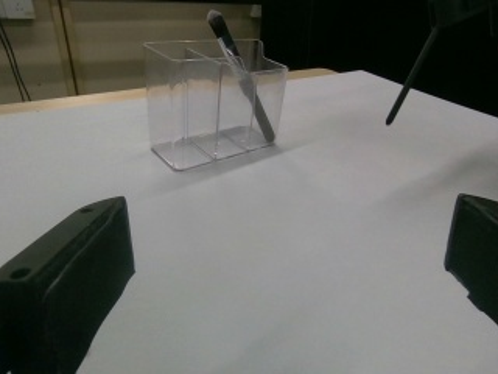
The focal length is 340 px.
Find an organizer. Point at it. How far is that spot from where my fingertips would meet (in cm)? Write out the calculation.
Where the fingertips would meet: pixel (284, 209), depth ≈ 11.4 cm
Organizer: pixel (215, 94), depth ≈ 29.1 cm
Forward = object depth − fingertip depth = 29.1 − 11.4 = 17.7 cm
Right of the fingertips ≈ -4.4 cm
Down from the fingertips ≈ -8.8 cm
Straight-line distance = √(forward² + right² + down²) = √(17.7² + (-4.4)² + (-8.8)²) = 20.3 cm
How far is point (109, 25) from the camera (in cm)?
137.5
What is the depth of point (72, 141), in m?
0.34
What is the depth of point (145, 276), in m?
0.21
